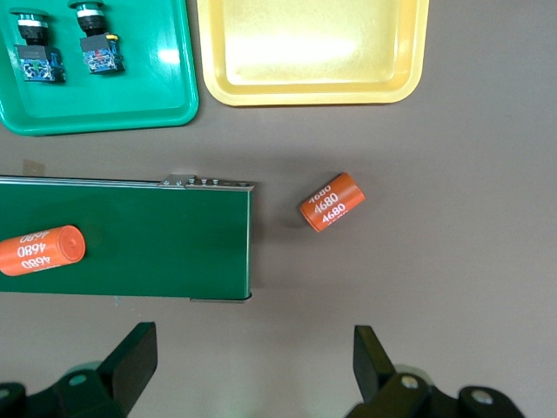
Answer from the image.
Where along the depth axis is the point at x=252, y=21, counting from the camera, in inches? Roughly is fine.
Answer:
16 in
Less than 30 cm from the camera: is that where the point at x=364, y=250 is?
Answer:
No
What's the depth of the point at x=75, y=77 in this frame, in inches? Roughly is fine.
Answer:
17 in
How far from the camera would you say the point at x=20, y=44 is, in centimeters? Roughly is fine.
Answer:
39 cm
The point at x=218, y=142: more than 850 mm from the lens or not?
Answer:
No
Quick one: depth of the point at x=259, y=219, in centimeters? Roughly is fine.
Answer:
49 cm
